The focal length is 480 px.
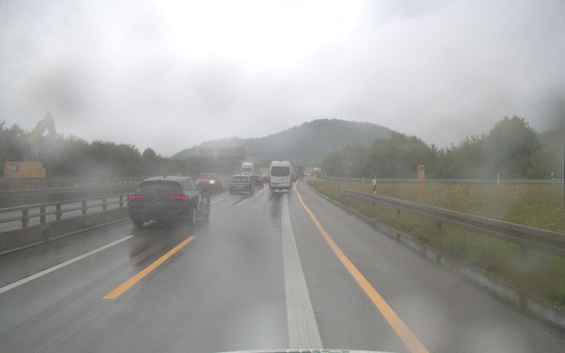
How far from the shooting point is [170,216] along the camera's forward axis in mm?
12670

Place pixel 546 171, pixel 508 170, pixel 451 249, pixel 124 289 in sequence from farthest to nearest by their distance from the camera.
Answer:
1. pixel 508 170
2. pixel 546 171
3. pixel 451 249
4. pixel 124 289

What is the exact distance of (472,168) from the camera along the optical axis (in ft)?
187

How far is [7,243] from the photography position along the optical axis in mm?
9107

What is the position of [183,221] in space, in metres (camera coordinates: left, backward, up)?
(2.77, -12.74, -1.23)

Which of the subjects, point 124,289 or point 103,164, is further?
point 103,164

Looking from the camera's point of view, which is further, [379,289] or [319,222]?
[319,222]

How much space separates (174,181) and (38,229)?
360cm

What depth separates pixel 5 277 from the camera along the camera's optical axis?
345 inches

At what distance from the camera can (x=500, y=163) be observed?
52.6 m

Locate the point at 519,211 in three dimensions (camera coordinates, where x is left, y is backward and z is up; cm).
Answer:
(-867, -1771, -132)

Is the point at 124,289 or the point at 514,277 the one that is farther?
the point at 514,277

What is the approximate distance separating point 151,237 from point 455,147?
55.8 metres

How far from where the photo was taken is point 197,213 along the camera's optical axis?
42.2 feet

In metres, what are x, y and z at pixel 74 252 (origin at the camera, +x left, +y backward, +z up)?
(5.26, -11.74, -1.85)

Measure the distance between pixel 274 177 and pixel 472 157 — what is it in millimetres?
30274

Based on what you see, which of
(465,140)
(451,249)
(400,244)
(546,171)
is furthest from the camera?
(465,140)

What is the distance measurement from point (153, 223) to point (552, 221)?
11.2 m

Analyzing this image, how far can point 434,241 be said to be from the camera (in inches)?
432

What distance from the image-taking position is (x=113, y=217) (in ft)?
48.0

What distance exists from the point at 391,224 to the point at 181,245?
724 centimetres

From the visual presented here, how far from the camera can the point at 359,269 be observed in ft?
25.7

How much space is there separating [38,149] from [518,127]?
52.3m
